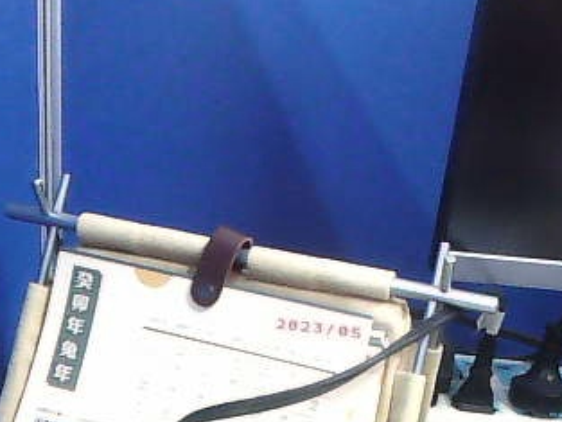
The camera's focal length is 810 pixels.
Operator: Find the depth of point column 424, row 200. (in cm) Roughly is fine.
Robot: about 57 cm
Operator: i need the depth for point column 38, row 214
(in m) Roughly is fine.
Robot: about 0.42 m
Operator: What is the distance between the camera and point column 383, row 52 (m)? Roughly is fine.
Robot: about 0.54 m
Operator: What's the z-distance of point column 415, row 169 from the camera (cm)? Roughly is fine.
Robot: about 56 cm
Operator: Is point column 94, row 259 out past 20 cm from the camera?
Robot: yes
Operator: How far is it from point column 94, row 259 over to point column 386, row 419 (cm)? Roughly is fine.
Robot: about 16 cm
